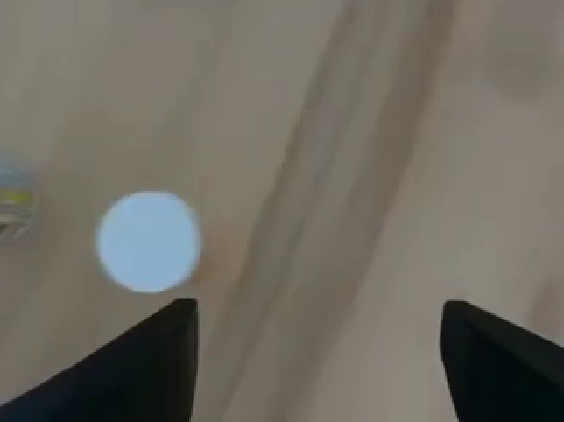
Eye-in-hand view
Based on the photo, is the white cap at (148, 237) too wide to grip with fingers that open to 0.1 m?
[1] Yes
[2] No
[2] No

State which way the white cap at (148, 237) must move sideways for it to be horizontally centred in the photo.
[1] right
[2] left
[1] right

